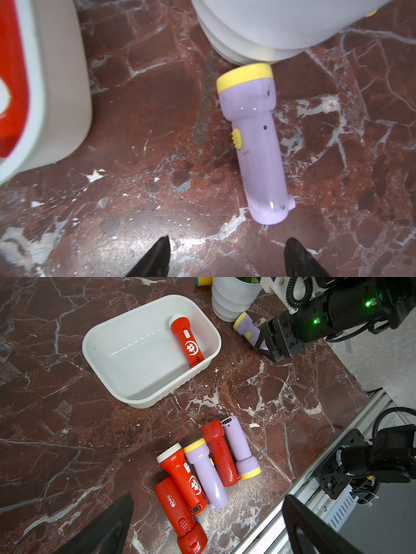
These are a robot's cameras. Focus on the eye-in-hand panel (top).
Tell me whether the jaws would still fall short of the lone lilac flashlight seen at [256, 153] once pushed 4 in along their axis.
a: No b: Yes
a
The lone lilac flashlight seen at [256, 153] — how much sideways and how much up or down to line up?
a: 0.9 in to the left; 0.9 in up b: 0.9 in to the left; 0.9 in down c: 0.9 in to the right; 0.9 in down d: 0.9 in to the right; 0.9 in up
d
